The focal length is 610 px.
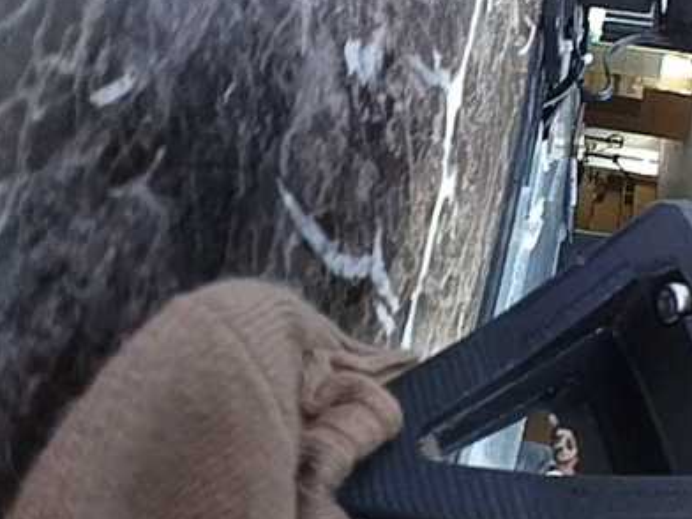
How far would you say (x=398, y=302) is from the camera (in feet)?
0.492

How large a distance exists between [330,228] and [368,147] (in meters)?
0.020

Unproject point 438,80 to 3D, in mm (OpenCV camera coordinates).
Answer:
(24, -47, 154)

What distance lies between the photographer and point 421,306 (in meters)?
0.172

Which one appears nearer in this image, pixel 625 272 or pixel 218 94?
pixel 218 94

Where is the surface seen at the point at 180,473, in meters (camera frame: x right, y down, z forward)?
(-0.018, 0.023, 0.060)

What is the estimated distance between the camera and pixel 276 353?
2.86 inches

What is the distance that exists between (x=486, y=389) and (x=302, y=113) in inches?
2.01

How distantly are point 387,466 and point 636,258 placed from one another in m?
0.055

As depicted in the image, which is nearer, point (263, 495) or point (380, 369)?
point (263, 495)

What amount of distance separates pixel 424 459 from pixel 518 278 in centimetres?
28.7

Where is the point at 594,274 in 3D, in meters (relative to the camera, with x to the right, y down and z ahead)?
(0.042, 0.002, 0.097)

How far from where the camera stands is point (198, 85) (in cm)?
6.6

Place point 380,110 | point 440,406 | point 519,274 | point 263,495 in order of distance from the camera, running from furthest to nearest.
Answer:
1. point 519,274
2. point 380,110
3. point 440,406
4. point 263,495

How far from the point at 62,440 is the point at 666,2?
1.441ft

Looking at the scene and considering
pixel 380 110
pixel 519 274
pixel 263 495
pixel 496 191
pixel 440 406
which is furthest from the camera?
pixel 519 274

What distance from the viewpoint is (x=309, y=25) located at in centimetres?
8.7

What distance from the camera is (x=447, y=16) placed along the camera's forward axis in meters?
0.154

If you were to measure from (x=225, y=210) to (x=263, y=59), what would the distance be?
0.021 m

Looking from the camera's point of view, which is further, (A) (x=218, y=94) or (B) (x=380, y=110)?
(B) (x=380, y=110)

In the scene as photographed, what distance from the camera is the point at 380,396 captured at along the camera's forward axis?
8.4 cm

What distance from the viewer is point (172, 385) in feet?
0.198

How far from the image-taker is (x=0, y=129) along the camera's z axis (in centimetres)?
4.3
